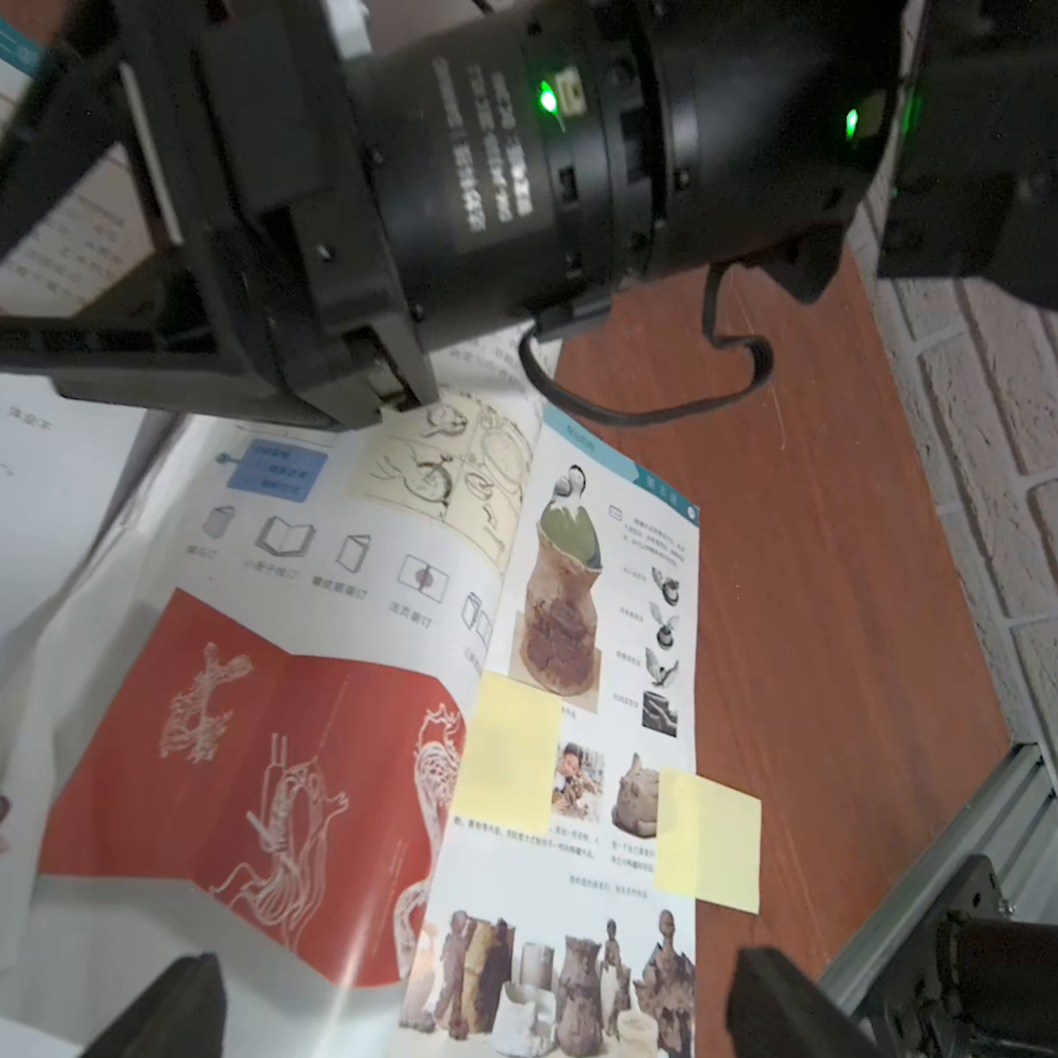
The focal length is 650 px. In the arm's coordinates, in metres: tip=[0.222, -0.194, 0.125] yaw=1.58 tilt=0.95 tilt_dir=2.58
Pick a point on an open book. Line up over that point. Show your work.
Open book: pixel (269, 787)
Spot straight below the gripper: (332, 911)
Offset right in the picture ≈ -0.012 m
Offset up in the picture ≈ 0.024 m
Picture right, in the arm's axes = (cos(yaw), sin(yaw)) = (cos(1.58), sin(1.58)) = (-0.009, 1.000)
Picture up, in the arm's axes = (-sin(yaw), cos(yaw)) = (-1.000, -0.009)
Move = offset right · picture right + offset up · picture up = -0.012 · (-0.009, 1.000) + 0.024 · (-1.000, -0.009) = (-0.024, -0.012) m
Target = tip + move = (0.222, -0.194) + (-0.024, -0.012) = (0.198, -0.206) m
Length of the move = √((-0.024)² + (-0.012)²) = 0.027 m
Lined up to begin with (within 0.02 m)? 0.027 ≥ 0.02, so no
